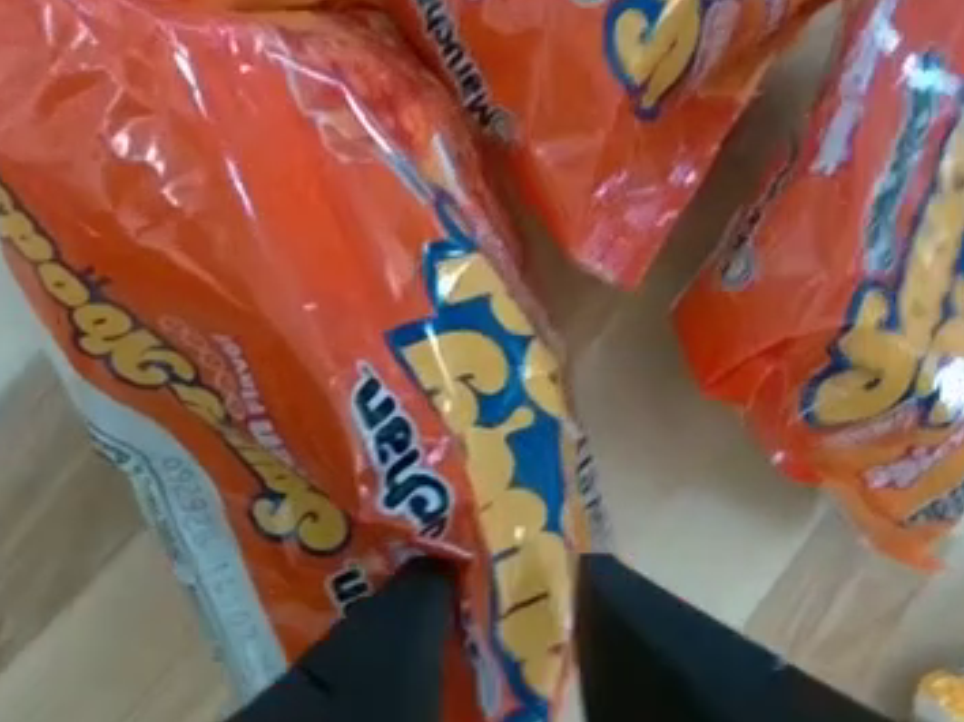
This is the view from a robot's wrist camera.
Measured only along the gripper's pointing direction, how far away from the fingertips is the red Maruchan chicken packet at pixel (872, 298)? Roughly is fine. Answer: 3 inches
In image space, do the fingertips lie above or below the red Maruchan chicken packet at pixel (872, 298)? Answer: below
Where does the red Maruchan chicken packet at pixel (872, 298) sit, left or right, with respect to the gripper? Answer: right
